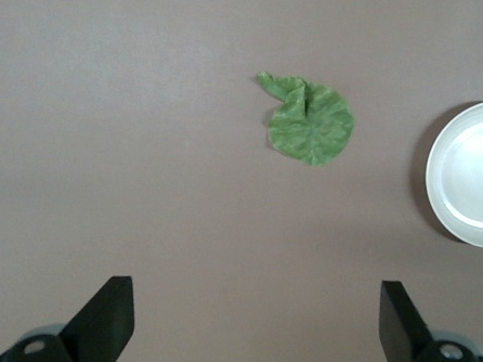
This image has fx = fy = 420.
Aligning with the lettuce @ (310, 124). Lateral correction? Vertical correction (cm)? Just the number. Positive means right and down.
(+4.5, -5.2)
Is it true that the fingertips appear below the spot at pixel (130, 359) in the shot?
no
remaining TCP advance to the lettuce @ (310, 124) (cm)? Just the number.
40.0
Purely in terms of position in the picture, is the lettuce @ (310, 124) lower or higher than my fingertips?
higher
